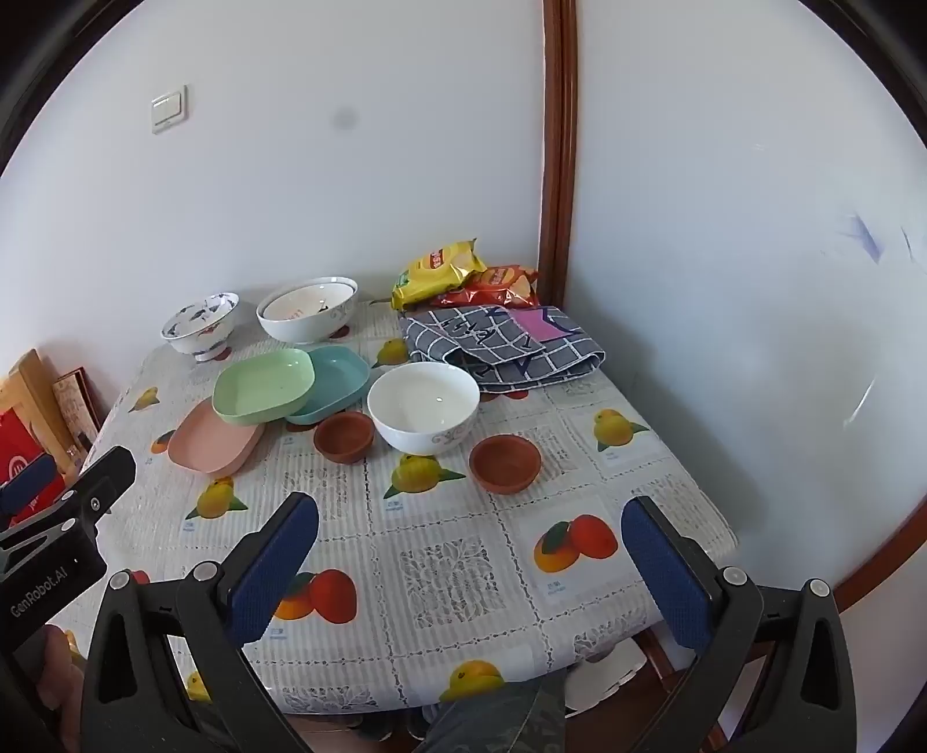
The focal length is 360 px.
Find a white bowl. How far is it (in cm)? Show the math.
Position in the image: (423, 406)
Opposite edges: (368, 408), (477, 408)
Size in the image = 477 - 368 = 109 px
Real size ≈ 11.8 cm
Depth = focal length · real size / size in the image = 360 · 11.8 / 109 = 39.0 cm
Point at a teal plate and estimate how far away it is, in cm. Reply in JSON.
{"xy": [342, 375], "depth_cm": 49.2}
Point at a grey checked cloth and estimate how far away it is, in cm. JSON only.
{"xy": [510, 348], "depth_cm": 51.1}
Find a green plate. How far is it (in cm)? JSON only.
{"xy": [262, 388], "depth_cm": 43.2}
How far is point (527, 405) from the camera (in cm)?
46.0
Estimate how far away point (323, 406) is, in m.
0.44
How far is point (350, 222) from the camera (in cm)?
63.4
